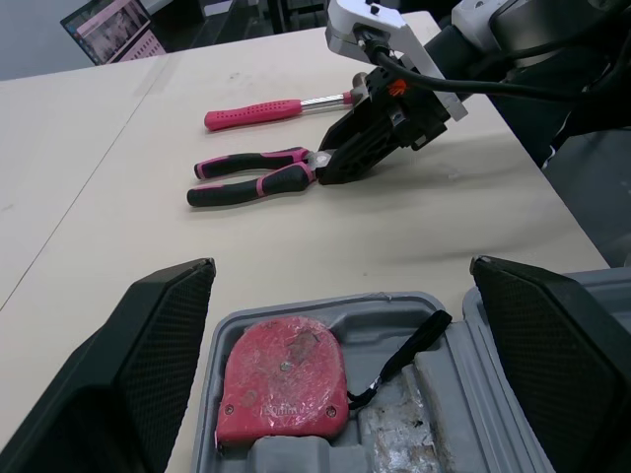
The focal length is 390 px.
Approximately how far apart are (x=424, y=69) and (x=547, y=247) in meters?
0.136

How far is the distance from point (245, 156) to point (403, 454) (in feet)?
0.858

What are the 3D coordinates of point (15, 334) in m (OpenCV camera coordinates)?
(-0.207, 0.066, 0.269)

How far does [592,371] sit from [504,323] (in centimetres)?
2.6

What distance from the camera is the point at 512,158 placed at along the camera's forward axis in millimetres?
303

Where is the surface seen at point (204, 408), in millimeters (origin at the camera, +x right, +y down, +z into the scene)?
(-51, 81, 185)

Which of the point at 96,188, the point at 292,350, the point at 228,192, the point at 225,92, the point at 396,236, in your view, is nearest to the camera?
the point at 292,350

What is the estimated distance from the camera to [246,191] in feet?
1.027

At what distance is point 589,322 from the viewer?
6.4 cm

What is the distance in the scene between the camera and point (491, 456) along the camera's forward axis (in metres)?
0.153

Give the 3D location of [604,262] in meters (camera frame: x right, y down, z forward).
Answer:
(0.173, 0.013, 0.224)

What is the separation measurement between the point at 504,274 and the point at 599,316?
0.022 meters

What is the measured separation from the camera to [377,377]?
7.42 inches

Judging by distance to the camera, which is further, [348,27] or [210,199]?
[210,199]

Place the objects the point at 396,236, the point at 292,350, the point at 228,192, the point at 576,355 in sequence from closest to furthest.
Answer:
the point at 576,355 < the point at 292,350 < the point at 396,236 < the point at 228,192

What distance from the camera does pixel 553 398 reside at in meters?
0.070

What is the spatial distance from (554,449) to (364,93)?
0.282 metres

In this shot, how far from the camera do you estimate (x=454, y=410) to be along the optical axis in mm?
170

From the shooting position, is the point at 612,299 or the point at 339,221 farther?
the point at 339,221

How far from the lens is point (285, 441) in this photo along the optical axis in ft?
0.547

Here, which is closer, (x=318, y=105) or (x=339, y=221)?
(x=339, y=221)

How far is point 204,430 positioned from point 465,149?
28.1cm

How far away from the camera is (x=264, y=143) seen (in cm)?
39.0
